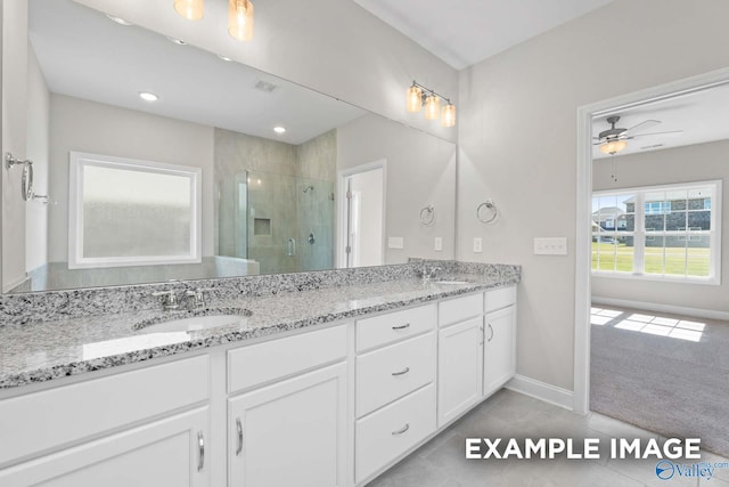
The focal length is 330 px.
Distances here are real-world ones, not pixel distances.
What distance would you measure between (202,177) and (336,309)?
0.89 m

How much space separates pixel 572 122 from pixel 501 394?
1.97 metres

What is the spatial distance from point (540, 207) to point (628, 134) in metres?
3.08

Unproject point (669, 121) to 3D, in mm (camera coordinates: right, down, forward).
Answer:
(3719, -1487, 4082)

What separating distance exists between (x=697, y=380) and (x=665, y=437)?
1.19 metres

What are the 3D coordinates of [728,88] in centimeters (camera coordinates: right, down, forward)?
(342, -145, 314)

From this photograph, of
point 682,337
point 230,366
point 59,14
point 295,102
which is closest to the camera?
point 230,366

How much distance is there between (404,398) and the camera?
1605 mm

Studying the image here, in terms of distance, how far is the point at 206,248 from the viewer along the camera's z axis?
1.55m

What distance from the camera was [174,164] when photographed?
4.88 feet

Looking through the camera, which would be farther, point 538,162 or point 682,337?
point 682,337

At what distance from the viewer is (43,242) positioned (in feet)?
3.98

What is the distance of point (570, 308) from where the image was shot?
2.24 meters

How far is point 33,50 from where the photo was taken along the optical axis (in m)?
1.19

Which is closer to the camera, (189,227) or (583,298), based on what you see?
(189,227)

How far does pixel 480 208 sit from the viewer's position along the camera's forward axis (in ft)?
8.94

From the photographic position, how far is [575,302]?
2.21 meters

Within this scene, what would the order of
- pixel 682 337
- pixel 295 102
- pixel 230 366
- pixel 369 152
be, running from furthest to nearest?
1. pixel 682 337
2. pixel 369 152
3. pixel 295 102
4. pixel 230 366

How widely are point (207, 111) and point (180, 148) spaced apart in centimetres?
23

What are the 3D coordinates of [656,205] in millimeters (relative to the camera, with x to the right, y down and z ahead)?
(4723, -608, 5406)

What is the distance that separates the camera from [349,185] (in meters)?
2.19

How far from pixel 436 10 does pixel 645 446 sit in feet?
9.47

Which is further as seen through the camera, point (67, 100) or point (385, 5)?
point (385, 5)
